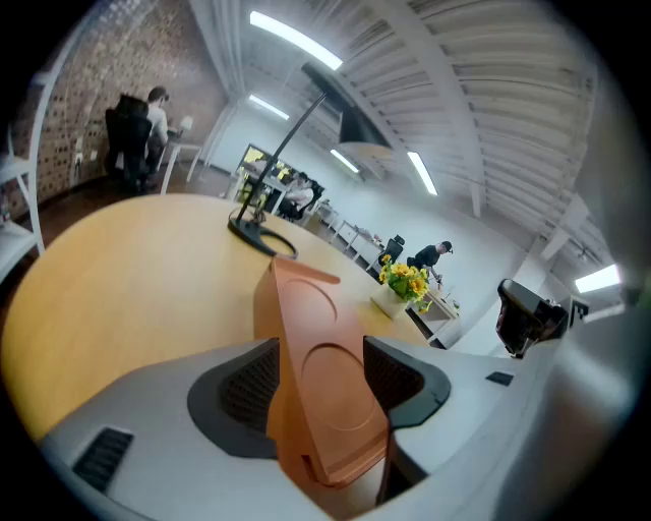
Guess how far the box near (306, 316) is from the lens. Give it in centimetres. 16.9 centimetres
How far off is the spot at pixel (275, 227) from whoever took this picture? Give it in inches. 21.9 inches
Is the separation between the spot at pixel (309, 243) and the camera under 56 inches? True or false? true
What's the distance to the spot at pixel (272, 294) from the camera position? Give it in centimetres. 16.5 centimetres
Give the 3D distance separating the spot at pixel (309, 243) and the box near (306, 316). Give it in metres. 0.481 metres
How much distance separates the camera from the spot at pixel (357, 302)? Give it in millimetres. 433 millimetres
